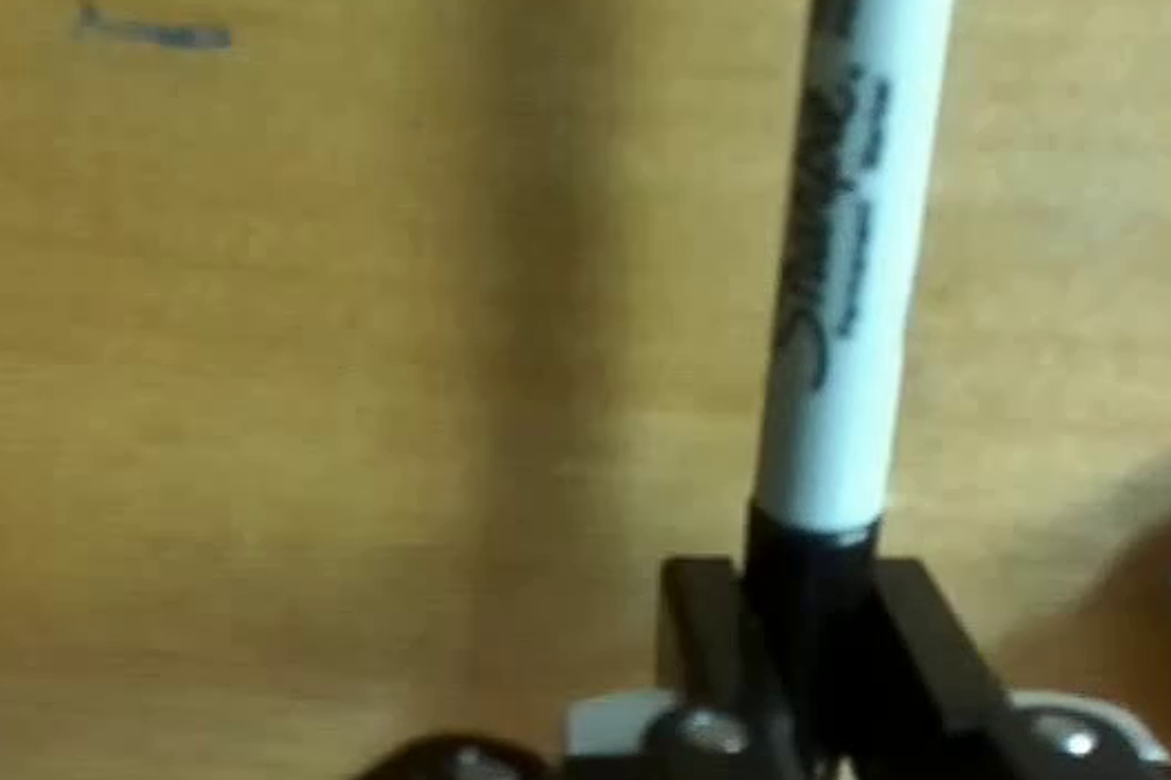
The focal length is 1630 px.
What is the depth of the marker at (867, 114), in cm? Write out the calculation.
Physical size ~ 1.1 cm
Edges: (802, 105), (936, 124)
Size in the image = sqrt((936 - 802)**2 + (124 - 105)**2) = 135 px
Distance from the camera = focal length * physical size / size in the image = 1630 * 1.1 / 135 = 13.3 cm
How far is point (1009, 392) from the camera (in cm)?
17.5
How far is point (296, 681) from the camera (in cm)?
19.1
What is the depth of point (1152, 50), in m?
0.157
